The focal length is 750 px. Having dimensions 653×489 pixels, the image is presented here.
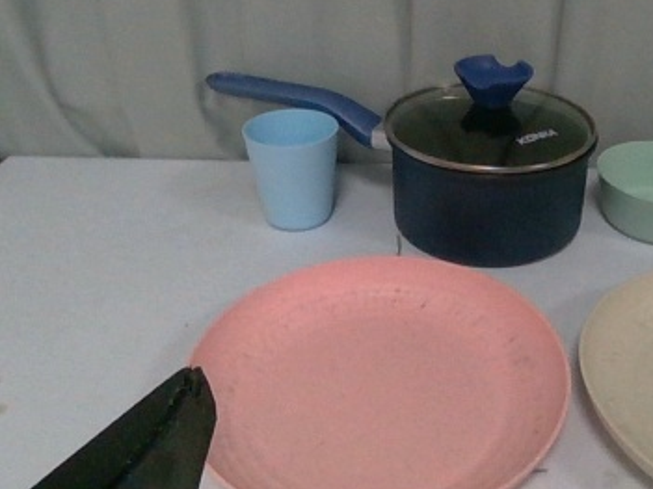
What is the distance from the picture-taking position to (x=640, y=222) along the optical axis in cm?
57.8

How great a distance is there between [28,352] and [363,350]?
0.226 meters

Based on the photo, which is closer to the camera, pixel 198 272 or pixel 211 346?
pixel 211 346

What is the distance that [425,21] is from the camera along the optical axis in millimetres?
619

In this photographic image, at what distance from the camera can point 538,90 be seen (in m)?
0.621

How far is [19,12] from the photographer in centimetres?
66.5

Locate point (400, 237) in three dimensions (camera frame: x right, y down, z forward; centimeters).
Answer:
(6.3, -0.6, 61.8)

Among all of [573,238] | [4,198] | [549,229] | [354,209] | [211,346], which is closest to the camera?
[211,346]

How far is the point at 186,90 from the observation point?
689mm

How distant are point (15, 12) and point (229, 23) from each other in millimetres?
180

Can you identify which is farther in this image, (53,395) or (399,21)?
(399,21)

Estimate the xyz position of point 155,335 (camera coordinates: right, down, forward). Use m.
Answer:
(-0.116, 0.062, 0.536)

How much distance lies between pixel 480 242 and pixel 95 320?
28.5 cm

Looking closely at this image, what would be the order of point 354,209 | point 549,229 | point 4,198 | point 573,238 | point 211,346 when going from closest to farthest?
point 211,346, point 549,229, point 573,238, point 354,209, point 4,198

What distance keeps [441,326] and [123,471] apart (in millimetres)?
439

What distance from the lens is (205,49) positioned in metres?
0.671

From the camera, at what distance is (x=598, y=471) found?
39.8 cm

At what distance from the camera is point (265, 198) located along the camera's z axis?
0.627 metres

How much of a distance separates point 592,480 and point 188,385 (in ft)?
1.165

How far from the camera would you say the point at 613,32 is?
596 millimetres

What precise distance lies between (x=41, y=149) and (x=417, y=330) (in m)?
0.453

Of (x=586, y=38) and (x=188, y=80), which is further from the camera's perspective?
(x=188, y=80)

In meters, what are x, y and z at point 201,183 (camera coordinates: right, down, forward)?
(-0.114, -0.058, 0.718)
